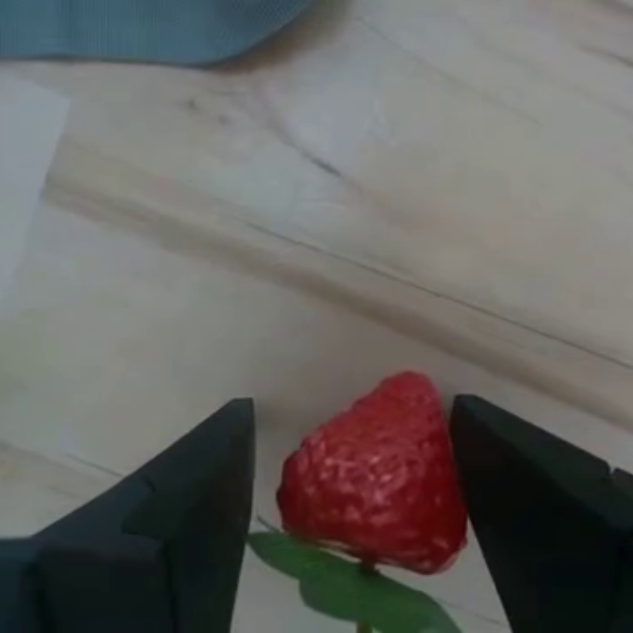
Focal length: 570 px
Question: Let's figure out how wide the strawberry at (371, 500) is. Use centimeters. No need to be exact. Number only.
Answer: 3

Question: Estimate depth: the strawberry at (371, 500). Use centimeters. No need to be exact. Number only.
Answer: 9

